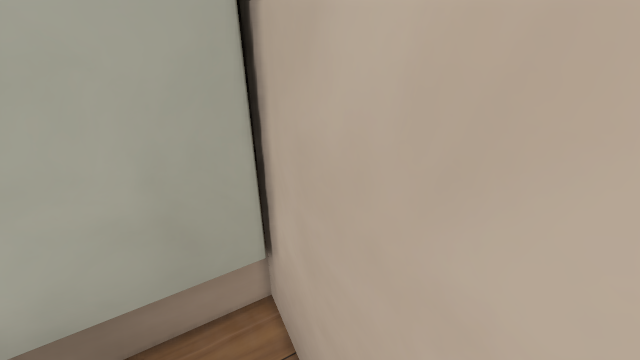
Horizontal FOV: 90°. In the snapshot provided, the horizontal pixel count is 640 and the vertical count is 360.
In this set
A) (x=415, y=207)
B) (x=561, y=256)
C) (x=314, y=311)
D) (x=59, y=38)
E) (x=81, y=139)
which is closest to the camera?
(x=561, y=256)

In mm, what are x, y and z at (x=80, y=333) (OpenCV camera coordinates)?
(-595, 382, 793)

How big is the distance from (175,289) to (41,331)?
0.813 feet

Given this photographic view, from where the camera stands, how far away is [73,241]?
1.760ft

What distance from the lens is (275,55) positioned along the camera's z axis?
407 millimetres

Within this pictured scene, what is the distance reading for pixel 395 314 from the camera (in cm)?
31.5

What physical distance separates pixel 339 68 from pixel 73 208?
48.0 cm

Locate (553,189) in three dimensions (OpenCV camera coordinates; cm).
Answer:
(10.4, 0.4, 14.2)

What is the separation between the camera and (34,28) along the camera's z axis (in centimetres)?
34.3

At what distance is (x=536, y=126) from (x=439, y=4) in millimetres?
80

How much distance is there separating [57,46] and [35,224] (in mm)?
286

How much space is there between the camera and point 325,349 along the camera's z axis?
2.062ft

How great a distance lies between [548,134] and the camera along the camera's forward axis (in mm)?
137

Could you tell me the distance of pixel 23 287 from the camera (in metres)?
0.55

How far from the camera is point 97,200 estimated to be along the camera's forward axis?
0.51 m

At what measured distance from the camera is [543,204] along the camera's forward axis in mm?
148

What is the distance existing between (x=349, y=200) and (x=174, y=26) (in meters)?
0.31

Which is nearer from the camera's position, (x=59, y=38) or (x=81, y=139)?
(x=59, y=38)

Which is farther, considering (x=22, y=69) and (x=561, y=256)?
(x=22, y=69)

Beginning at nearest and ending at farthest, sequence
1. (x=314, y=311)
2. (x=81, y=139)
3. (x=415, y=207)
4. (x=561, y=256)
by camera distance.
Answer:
(x=561, y=256), (x=415, y=207), (x=81, y=139), (x=314, y=311)

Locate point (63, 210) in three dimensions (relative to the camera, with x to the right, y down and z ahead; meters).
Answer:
(-0.396, 0.047, 0.492)

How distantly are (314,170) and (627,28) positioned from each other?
0.32 metres

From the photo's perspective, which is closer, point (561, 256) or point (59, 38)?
point (561, 256)
